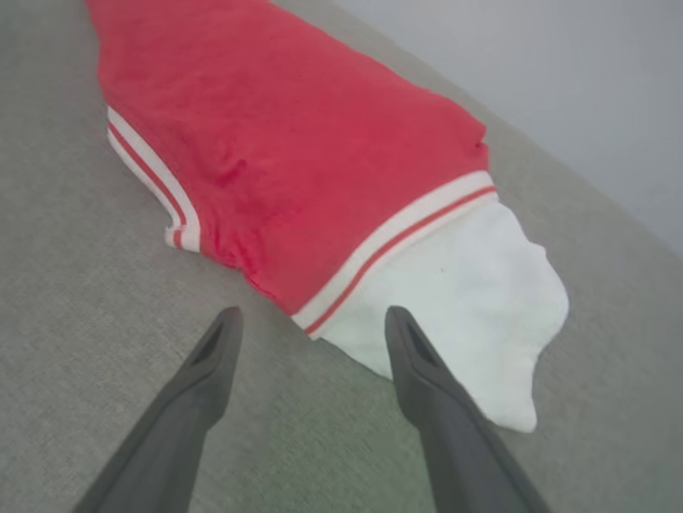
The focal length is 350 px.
**Question:** Report the depth value at the spot at x=272, y=375. (Unit: millimeters) Format: JSON
**Answer:** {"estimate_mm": 172}

**Question:** what is distance of the spot at x=252, y=234 to the camera
(Unit: millimeters) Format: JSON
**Answer:** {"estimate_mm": 177}

**Question:** Based on this photo, what's the distance between the spot at x=241, y=163 and the spot at x=252, y=234? (Unit: millimeters) Format: JSON
**Answer:** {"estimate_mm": 38}

**Question:** How do the spot at x=467, y=328 and the spot at x=306, y=298 compare, which is closer to the camera? Format: JSON
**Answer:** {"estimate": "spot at x=306, y=298"}

**Question:** Would the spot at x=554, y=167 be more than 770 millimeters from the camera in this shot? Format: JSON
**Answer:** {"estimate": false}

**Question:** Would you say the spot at x=241, y=163 lies more than 81 millimeters from where the camera is? Format: JSON
**Answer:** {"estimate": true}

**Question:** I'd like the distance from the camera to the spot at x=52, y=422. (Unit: millimeters) Format: JSON
**Answer:** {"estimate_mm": 143}

